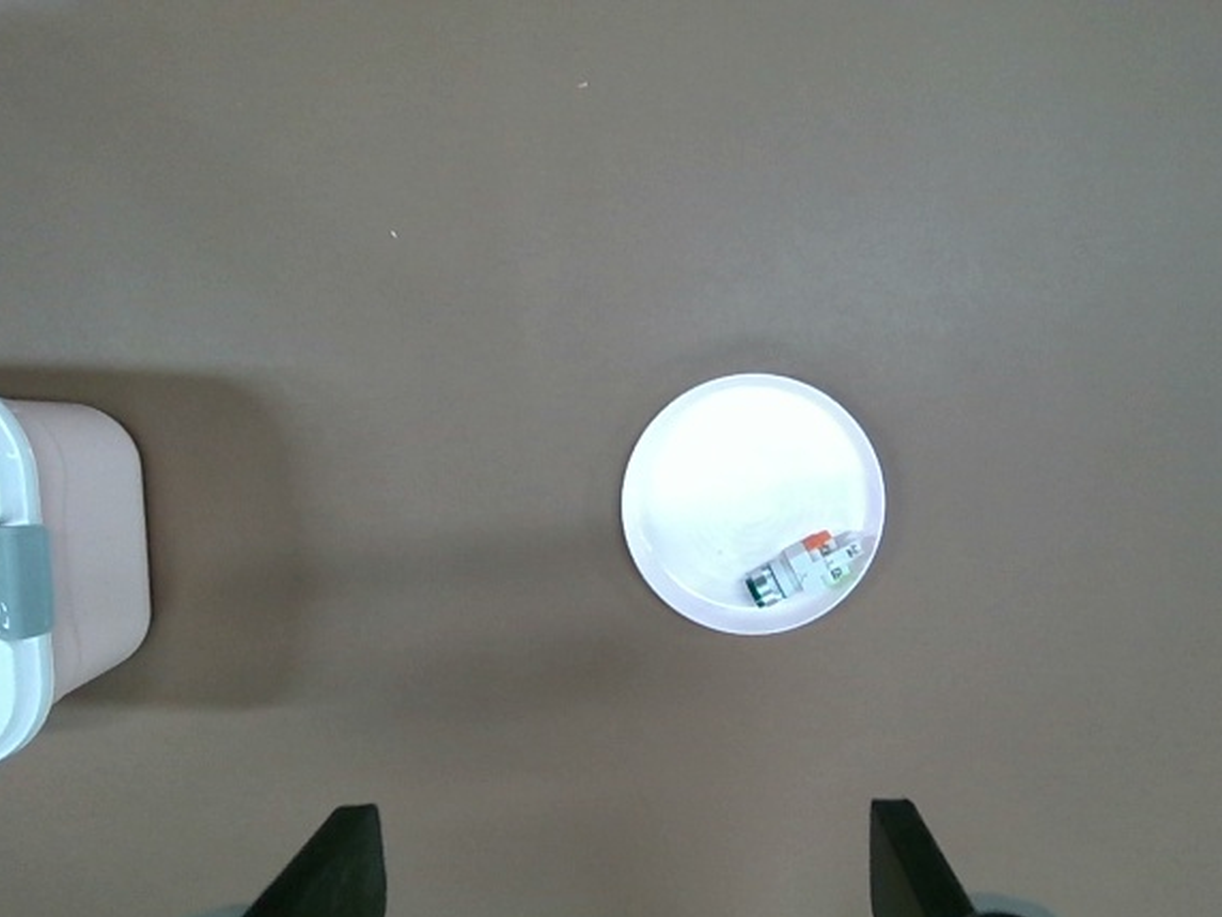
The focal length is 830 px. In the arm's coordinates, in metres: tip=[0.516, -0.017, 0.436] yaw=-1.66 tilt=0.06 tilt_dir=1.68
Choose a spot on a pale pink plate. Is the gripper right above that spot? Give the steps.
Pale pink plate: at (721, 482)
Where the gripper would land: (698, 524)
Error right in the image ≈ 0.016 m
Error up in the image ≈ 0.030 m
Image right, in the arm's axes = (cos(yaw), sin(yaw)) = (cos(-1.66), sin(-1.66)) = (-0.089, -0.996)
Image up, in the arm's axes = (-sin(yaw), cos(yaw)) = (0.996, -0.089)
Move = error right * image right + error up * image up = 0.016 * (-0.089, -0.996) + 0.030 * (0.996, -0.089) = (0.028, -0.019) m
New position = tip + move = (0.516, -0.017) + (0.028, -0.019) = (0.544, -0.036) m
Distance to move = sqrt(0.028^2 + (-0.019)^2) = 0.034 m
Lined up (within 0.02 m)? 0.034 >= 0.02, so no
